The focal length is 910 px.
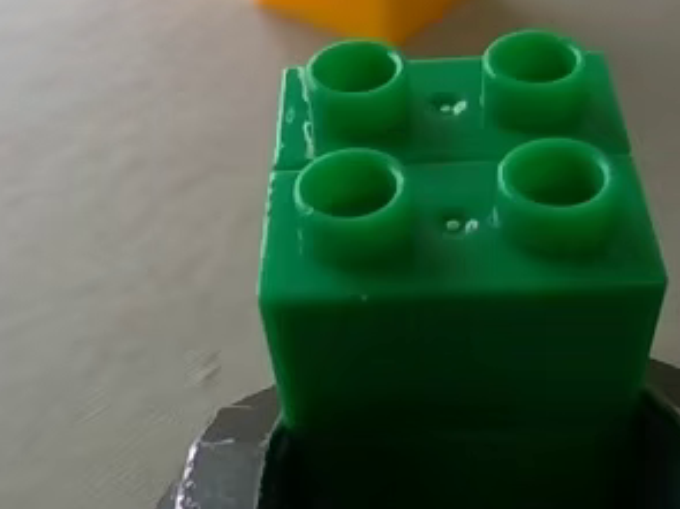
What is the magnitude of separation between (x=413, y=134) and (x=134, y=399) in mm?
51

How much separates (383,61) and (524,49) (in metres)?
0.015

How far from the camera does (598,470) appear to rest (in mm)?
85

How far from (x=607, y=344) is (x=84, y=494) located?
64mm

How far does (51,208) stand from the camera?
146mm

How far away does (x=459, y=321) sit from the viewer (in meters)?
0.075

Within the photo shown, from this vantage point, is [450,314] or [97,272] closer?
[450,314]

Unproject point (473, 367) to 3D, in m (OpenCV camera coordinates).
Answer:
(0.012, 0.010, 0.078)

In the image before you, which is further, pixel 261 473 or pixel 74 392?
pixel 74 392

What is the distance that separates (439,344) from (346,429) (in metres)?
0.013

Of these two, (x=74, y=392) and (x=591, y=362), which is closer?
(x=591, y=362)

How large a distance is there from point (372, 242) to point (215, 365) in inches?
1.98

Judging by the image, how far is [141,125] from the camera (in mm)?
163

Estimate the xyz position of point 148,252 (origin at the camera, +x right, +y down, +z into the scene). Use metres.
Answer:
(-0.028, 0.000, 0.138)

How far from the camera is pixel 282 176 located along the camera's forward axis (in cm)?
8.7

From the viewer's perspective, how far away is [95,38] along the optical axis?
0.185 m

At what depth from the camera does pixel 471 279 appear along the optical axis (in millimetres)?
74

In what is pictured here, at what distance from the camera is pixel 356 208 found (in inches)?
3.24

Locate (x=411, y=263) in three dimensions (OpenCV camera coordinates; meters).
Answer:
(0.006, 0.001, 0.076)

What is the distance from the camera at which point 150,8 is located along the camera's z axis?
0.192 m
